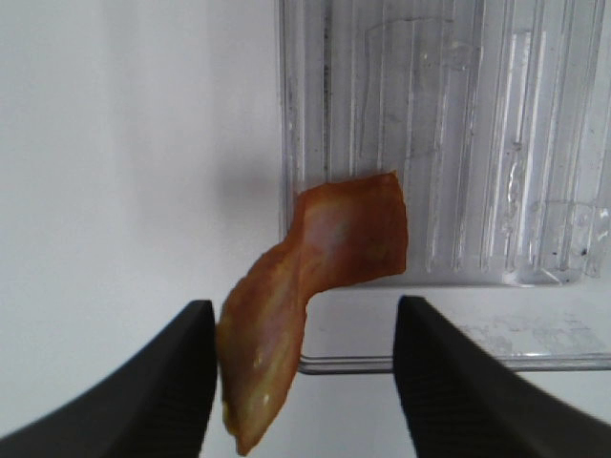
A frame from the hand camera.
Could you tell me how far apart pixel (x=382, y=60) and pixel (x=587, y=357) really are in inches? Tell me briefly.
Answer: Somewhere around 5 inches.
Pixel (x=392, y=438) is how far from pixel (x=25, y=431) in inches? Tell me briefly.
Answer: ~7 inches
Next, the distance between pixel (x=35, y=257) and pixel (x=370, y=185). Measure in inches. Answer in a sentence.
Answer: I get 5 inches.
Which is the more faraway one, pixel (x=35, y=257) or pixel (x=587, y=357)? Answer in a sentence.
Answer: It's pixel (x=35, y=257).
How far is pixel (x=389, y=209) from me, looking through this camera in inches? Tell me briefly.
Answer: Depth: 7 inches.
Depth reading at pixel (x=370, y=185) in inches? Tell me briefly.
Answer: Maybe 7 inches.
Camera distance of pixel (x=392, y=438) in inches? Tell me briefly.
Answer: Looks like 9 inches.
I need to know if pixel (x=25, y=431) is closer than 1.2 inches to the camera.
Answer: no
